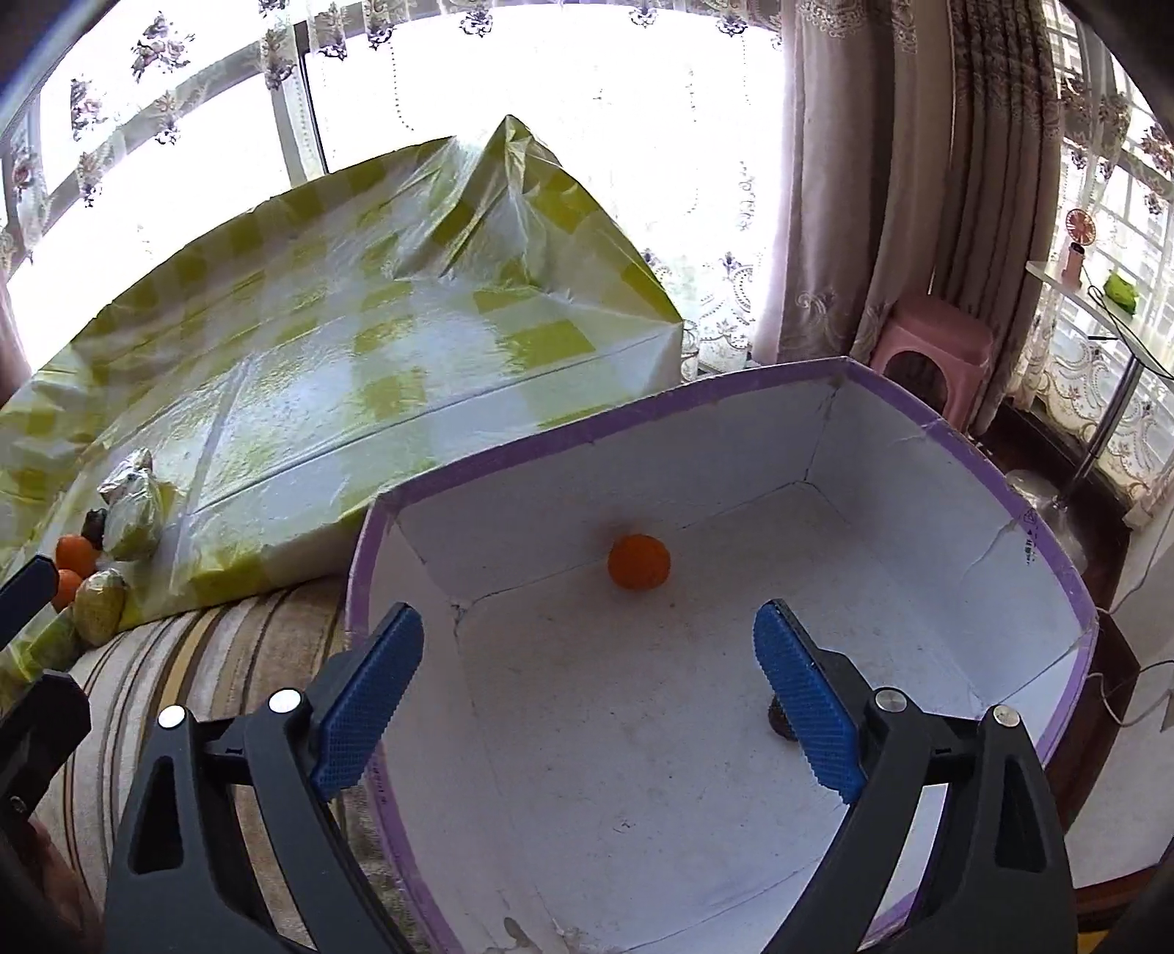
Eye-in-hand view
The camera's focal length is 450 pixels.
**Question:** If the camera were centred on the pink stool at x=927, y=326 and should pan to centre the orange at x=637, y=561, which pan direction would be an error, right or left?
**Answer:** Right

**Question:** In standard image pixel coordinates, would the check x(the pink stool at x=927, y=326) > x(the orange at x=637, y=561) pass?
**Answer:** Yes

**Question:** Assuming they are the same real size, which would fill less of this camera's frame, the orange at x=637, y=561 or the pink stool at x=927, y=326?
**Answer:** The pink stool

